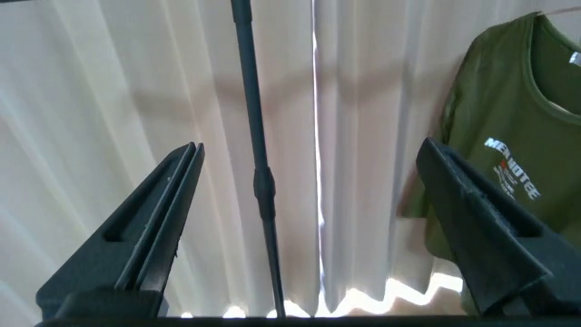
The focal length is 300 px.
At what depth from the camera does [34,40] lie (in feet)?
1.82

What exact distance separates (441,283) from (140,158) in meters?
1.15

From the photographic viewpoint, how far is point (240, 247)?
2.797 feet

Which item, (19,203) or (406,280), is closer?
(19,203)

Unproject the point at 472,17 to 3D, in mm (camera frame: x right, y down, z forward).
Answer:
(387, -304, 613)

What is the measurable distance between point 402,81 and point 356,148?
20.0cm

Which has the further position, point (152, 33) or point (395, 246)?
point (395, 246)

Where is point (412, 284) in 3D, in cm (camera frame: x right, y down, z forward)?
(46.8, 46.4, 109.8)

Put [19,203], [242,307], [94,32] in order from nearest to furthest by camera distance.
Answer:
[94,32] → [19,203] → [242,307]

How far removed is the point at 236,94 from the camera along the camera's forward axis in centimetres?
62.8

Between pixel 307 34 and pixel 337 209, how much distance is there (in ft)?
1.54

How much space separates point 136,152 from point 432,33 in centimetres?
70.7

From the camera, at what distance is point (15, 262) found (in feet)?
2.87

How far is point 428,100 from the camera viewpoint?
2.319 ft

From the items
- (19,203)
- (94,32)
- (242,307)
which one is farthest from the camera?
(242,307)

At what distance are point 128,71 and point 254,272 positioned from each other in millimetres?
671

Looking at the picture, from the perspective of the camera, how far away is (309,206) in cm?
80.1

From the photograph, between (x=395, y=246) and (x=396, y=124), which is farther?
(x=395, y=246)

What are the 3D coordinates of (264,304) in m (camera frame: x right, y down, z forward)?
(-0.086, 0.514, 1.050)

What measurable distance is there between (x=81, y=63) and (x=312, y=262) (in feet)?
2.60

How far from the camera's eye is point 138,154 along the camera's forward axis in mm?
687

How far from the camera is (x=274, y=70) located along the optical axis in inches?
24.14

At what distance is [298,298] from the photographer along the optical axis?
107.1 centimetres
